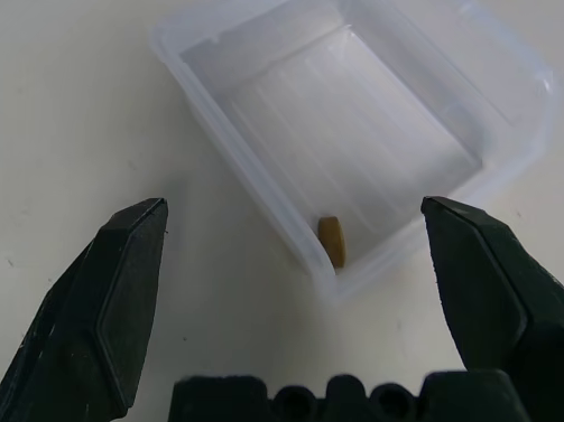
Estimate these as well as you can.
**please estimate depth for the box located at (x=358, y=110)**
0.195 metres

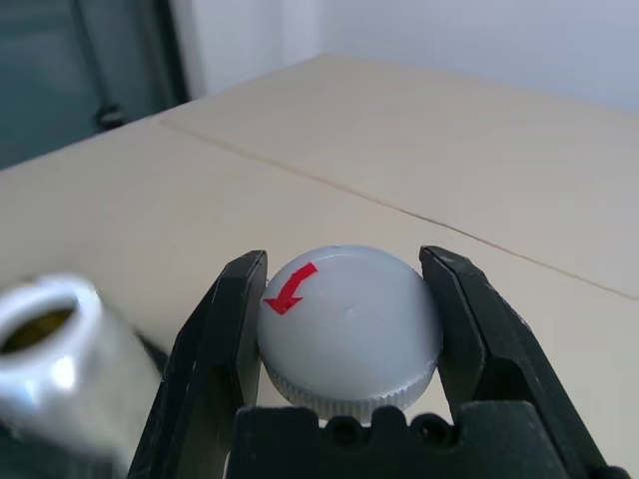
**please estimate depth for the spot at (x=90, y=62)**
1.316 metres

